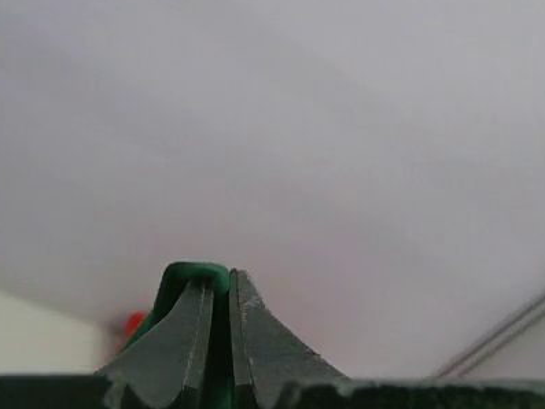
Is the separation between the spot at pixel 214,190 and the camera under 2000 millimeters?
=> yes
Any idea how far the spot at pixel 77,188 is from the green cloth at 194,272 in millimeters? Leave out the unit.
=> 630
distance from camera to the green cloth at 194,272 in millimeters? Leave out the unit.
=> 136
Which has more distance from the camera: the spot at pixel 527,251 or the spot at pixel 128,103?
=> spot at pixel 527,251
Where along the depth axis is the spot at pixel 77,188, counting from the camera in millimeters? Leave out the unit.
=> 715
